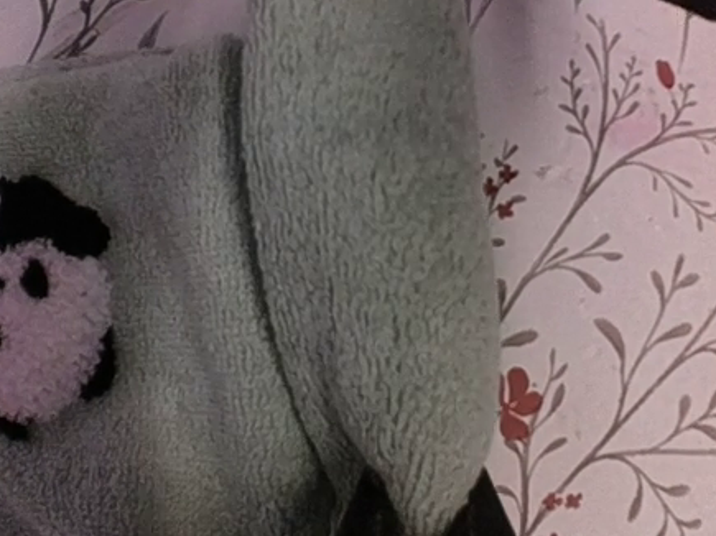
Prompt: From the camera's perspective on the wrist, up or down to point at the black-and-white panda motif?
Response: For pointing at the black-and-white panda motif, the required shift in the wrist image is up.

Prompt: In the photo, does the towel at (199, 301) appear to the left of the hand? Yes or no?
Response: yes

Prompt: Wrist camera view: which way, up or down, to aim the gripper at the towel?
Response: In the wrist camera image, pointing straight at the towel requires the gripper to move up.

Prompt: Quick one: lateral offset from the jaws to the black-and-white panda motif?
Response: In the left-right direction, the black-and-white panda motif is displaced from the claw by 8.6 cm left.

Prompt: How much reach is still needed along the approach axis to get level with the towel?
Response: Along the gripper's pointing direction, the towel lies ahead of the fingertips by 1.6 cm.

